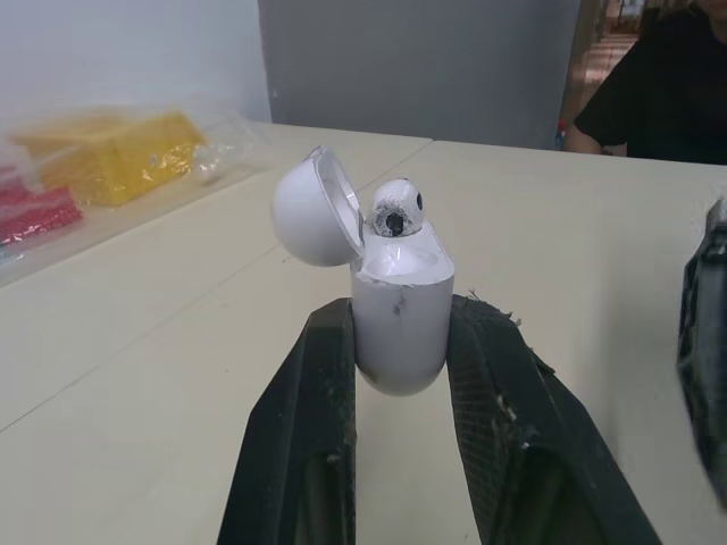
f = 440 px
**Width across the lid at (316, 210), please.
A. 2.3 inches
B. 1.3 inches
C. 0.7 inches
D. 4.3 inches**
C. 0.7 inches

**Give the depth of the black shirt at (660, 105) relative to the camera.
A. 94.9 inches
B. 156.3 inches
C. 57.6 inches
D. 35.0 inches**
D. 35.0 inches

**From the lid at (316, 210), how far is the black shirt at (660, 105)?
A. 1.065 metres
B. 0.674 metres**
A. 1.065 metres

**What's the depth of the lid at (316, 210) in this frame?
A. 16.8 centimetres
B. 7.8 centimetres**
B. 7.8 centimetres

